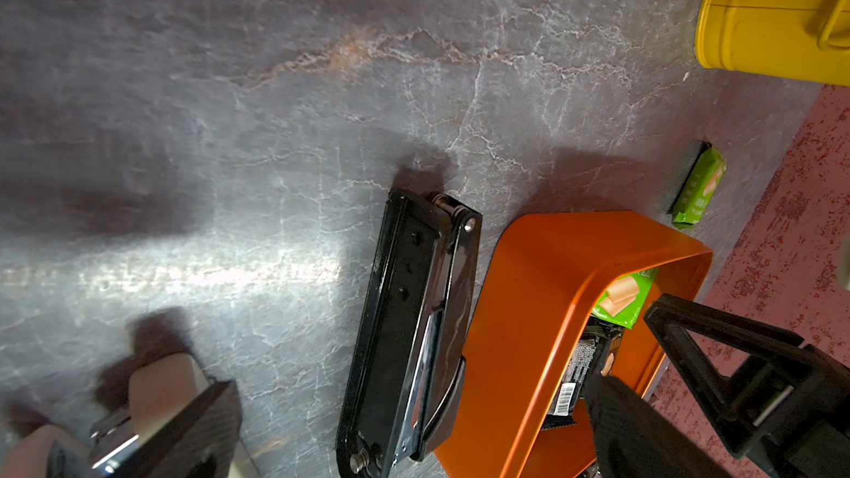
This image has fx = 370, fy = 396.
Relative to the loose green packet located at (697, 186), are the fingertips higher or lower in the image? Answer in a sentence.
In the image, the fingertips appear lower than the loose green packet located at (697, 186).

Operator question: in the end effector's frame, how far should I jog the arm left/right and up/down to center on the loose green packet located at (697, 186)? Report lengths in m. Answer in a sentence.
It's 0.268 m to the right and 0.066 m down in the gripper's frame.

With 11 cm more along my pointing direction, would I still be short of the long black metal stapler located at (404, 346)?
No

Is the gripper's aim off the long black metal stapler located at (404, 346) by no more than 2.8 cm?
No

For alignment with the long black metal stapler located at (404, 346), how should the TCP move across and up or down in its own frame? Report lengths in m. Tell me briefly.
Go 0.005 m to the left and 0.041 m down.

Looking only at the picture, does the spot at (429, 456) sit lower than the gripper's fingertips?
Yes.

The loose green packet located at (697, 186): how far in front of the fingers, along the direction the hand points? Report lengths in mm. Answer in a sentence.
Only counting the approach direction, the loose green packet located at (697, 186) is forward of the fingertip plane by 247 mm.

